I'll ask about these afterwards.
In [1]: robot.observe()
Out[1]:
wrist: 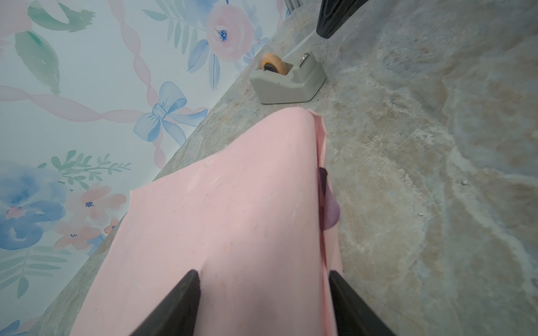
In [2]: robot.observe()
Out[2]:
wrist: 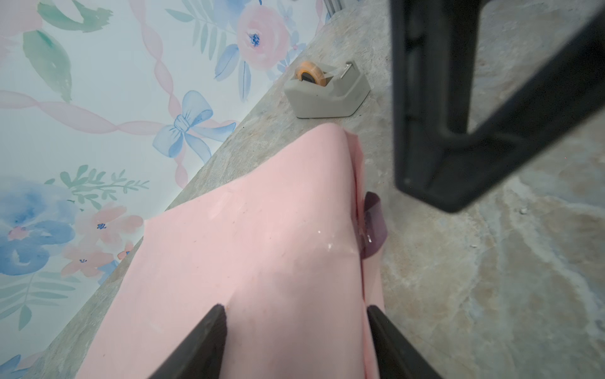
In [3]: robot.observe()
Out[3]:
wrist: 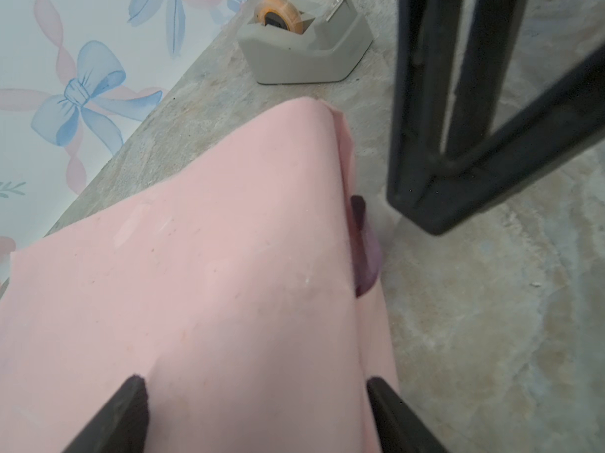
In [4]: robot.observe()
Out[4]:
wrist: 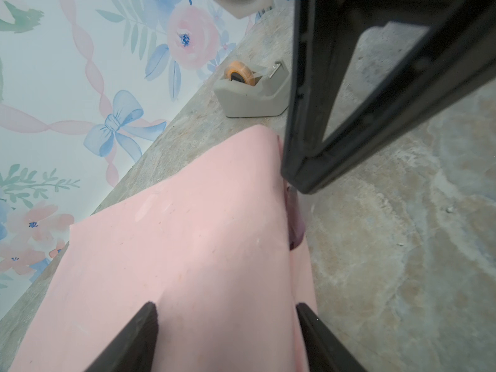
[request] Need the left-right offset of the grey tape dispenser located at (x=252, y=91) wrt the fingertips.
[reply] Right: 36 mm.
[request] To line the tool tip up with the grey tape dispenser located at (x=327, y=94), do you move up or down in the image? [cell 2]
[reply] Up.
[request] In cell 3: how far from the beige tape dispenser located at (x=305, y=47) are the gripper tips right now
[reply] 249 mm.
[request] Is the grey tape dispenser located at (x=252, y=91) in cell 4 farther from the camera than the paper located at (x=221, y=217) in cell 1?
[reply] Yes.
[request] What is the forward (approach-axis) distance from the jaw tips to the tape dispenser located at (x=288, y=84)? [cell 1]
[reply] 234 mm.
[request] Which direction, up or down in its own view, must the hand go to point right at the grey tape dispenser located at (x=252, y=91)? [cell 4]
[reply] Up.
